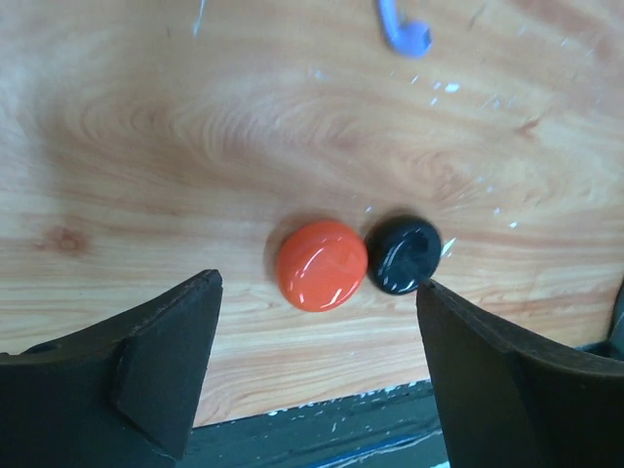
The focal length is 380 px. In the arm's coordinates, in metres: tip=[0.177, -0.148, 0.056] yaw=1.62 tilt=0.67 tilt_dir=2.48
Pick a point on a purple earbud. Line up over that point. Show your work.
Purple earbud: pixel (408, 38)
Spot straight below the gripper: (271, 240)
Gap right in the image ≈ 0.063 m
Gap up in the image ≈ 0.093 m
Image right, in the arm's axes = (cos(yaw), sin(yaw)) = (cos(1.62), sin(1.62)) = (-0.049, 0.999)
Image up, in the arm's axes = (-sin(yaw), cos(yaw)) = (-0.999, -0.049)
Move = gap right × image right + gap up × image up = 0.063 × (-0.049, 0.999) + 0.093 × (-0.999, -0.049) = (-0.096, 0.058) m
Goal = tip + move = (0.177, -0.148) + (-0.096, 0.058) = (0.081, -0.090) m
Length of the move = √((-0.096)² + 0.058²) = 0.112 m
Lined up before moving (within 0.02 m)? 0.112 ≥ 0.02, so no
